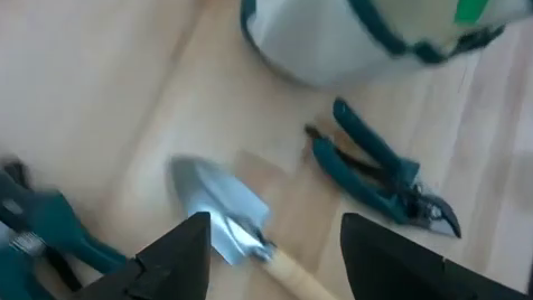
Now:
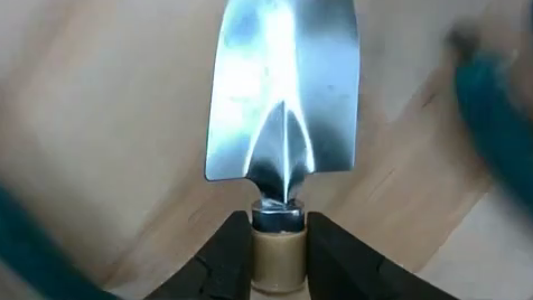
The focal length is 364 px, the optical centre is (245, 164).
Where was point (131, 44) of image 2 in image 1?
[169, 166]
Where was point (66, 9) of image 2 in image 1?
[136, 157]
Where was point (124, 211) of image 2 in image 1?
hidden
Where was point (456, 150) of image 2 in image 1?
[323, 180]
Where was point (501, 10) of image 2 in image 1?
[322, 115]
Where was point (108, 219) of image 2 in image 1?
hidden
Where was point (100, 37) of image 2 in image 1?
[154, 166]
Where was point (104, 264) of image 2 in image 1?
hidden
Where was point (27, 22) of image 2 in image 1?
[119, 167]
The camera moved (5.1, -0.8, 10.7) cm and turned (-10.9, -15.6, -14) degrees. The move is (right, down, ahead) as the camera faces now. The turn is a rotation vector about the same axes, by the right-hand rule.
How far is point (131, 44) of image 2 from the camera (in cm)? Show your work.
Match in image 1: (169, 166)
Lens distortion: small
Corrected for the turn = (169, 166) rotated by (10.9, 15.6, 14) degrees = (278, 90)
Parallax in x = 278 - 131 = 147 px
Pixels from centre = 278 - 245 = 33 px
Depth = (focal length * move right - pixels from centre * move ahead) / parallax = (364 * 5.1 - 33 * 10.7) / 147 = (1856.4 - 353.1) / 147 = 1503.3 / 147 = 10.2 cm
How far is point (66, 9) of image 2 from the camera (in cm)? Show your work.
Match in image 1: (136, 157)
Lens distortion: small
Corrected for the turn = (136, 157) rotated by (10.9, 15.6, 14) degrees = (249, 75)
Parallax in x = 249 - 66 = 183 px
Pixels from centre = 249 - 245 = 4 px
Depth = (focal length * move right - pixels from centre * move ahead) / parallax = (364 * 5.1 - 4 * 10.7) / 183 = (1856.4 - 42.8) / 183 = 1813.6 / 183 = 9.9 cm
